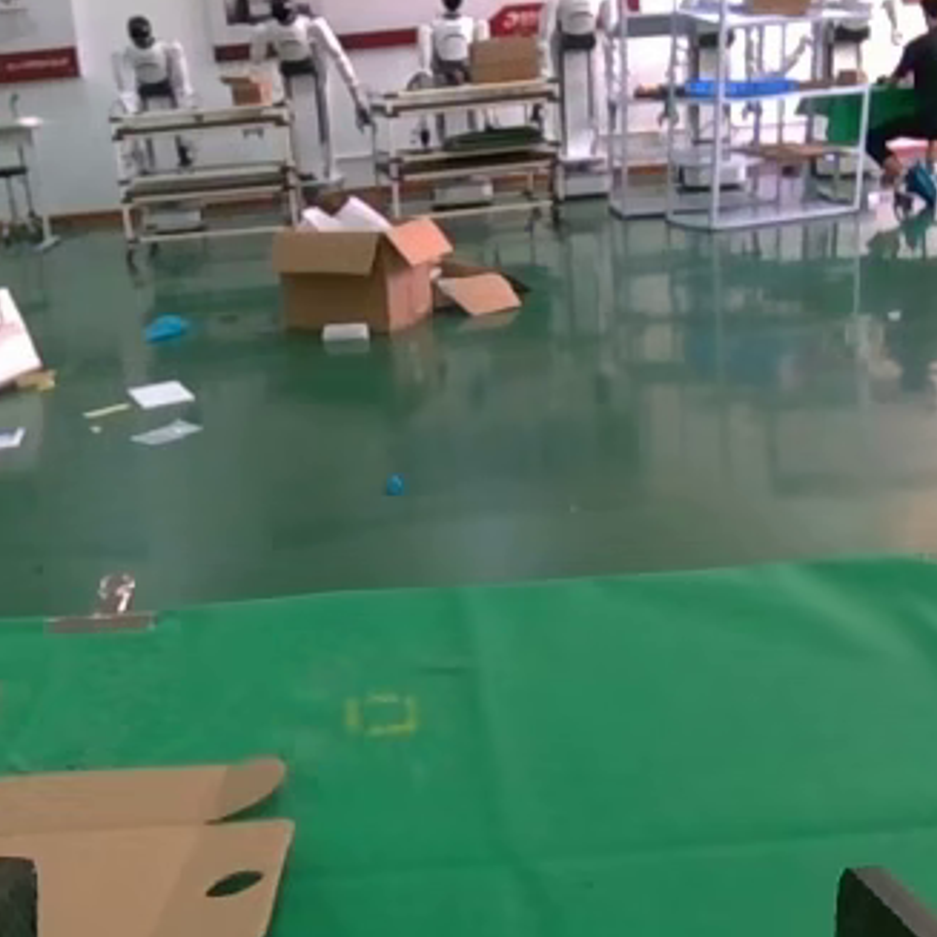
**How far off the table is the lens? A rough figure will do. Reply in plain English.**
It's 35 cm up.

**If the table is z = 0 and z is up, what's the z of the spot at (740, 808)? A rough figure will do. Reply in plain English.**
It's 0 cm up.

